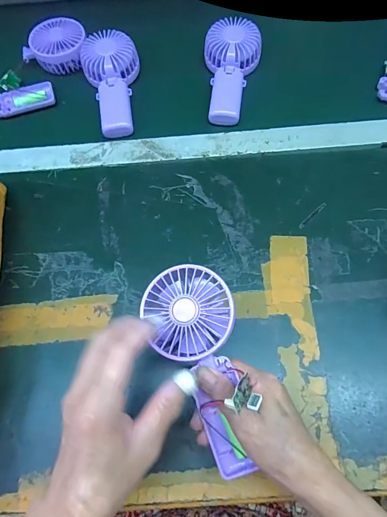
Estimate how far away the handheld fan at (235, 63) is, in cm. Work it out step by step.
Opposite edges: (232, 17), (232, 126)
Real size ≈ 16.2 cm
Size in the image = 126 - 17 = 109 px
Focal length ≈ 340 px
Depth = focal length * real size / size in the image = 340 * 16.2 / 109 = 50.5 cm
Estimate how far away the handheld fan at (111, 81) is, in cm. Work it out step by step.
Opposite edges: (98, 31), (131, 135)
Real size ≈ 16.3 cm
Size in the image = sqrt((131 - 98)^2 + (135 - 31)^2) = 109 px
Depth = focal length * real size / size in the image = 340 * 16.3 / 109 = 50.8 cm
